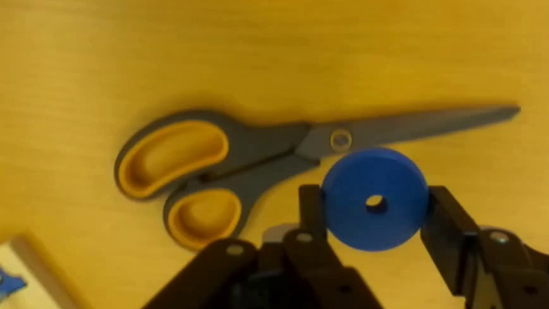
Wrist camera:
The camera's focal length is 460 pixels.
How far into the scene is the donut-ish blue disc at (375, 178), counting from the camera? No need to be exact.
approximately 16 cm
Distance of the surface at (522, 120) from the lens? No need to be exact.
approximately 21 cm
Which is nearest the camera out of the surface at (238, 244) and the surface at (240, 84)?
the surface at (238, 244)
How far away does the surface at (347, 127) sit from the point where this was shot? No need to be exact.
approximately 22 cm
Tell me which of the surface at (496, 269) and the surface at (460, 263) sits nearer to the lens.
the surface at (496, 269)
For this image, determine the depth of the surface at (474, 229). No need to be exact.
approximately 13 cm
How far off is the surface at (347, 127) from the donut-ish blue disc at (375, 178)? No need to be exact.
approximately 6 cm
